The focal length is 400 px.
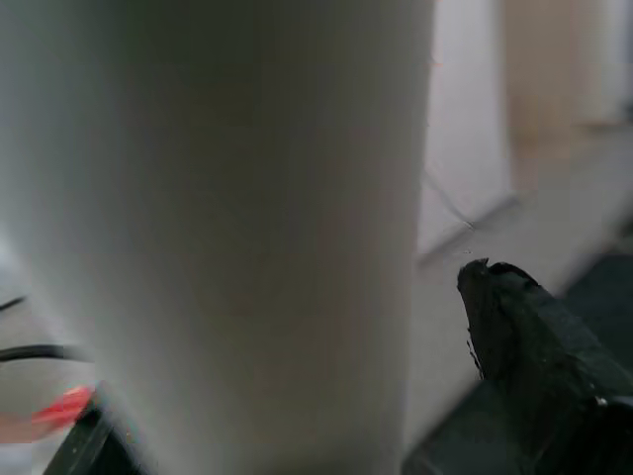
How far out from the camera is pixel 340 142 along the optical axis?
0.103 metres

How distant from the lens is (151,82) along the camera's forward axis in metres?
0.083

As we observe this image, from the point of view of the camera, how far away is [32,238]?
0.228 feet

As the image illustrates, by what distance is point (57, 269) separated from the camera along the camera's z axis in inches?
2.56

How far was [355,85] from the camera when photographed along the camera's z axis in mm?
89

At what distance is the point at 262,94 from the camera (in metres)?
0.086

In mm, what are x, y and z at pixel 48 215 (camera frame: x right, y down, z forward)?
(-42, -3, 62)

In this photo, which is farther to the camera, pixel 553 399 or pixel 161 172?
pixel 161 172

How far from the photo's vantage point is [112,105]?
0.086m

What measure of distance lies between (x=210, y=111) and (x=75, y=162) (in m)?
0.036

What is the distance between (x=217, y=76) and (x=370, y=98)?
0.120 ft

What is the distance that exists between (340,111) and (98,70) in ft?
0.177

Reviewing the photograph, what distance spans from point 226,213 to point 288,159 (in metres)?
0.020

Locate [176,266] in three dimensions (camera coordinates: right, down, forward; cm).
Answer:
(-3.6, 0.9, 10.1)

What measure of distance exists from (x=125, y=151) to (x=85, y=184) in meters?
0.014

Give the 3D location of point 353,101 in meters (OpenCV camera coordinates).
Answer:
(0.009, -0.034, 0.103)

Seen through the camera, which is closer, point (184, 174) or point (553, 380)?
point (553, 380)

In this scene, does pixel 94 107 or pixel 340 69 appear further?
pixel 340 69

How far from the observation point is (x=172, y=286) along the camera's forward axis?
0.337ft

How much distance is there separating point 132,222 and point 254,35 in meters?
0.059

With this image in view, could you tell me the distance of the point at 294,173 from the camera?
9.7 cm
